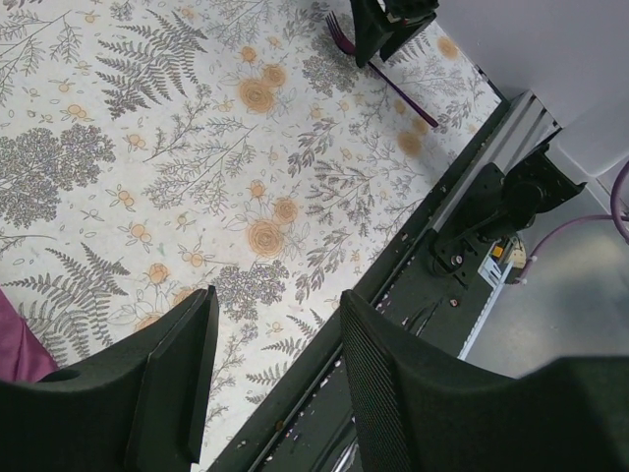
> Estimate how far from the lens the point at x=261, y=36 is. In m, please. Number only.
0.52
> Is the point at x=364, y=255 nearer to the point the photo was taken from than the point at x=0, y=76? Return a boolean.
False
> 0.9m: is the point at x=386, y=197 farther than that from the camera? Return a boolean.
False
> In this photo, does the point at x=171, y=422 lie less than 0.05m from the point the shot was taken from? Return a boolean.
False
